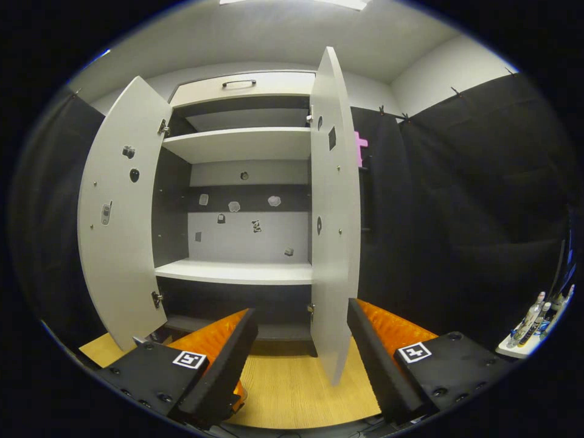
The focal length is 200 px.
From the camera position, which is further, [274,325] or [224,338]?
[274,325]

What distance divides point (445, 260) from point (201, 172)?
51.81 inches

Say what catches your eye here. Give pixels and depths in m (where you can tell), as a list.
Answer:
- stand [513,350]
- cabinet [236,201]: 0.778 m

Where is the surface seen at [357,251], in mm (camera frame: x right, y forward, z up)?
(84, 235, -47)

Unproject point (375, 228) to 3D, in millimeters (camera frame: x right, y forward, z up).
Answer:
(443, 960, -55)

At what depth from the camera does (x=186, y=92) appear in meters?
0.473

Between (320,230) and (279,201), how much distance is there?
409mm

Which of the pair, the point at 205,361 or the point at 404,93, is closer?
the point at 205,361

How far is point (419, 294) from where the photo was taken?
0.879m

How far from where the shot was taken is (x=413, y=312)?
2.877ft

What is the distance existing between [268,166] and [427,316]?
1250 mm

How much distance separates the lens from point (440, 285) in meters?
0.779

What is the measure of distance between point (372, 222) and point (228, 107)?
89.4 centimetres

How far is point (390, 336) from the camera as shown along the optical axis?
0.081 metres

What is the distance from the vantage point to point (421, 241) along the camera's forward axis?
93.7 centimetres

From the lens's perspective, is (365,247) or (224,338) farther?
(365,247)

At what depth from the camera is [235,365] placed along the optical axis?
0.256 ft

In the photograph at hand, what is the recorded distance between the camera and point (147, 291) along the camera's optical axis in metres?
0.413
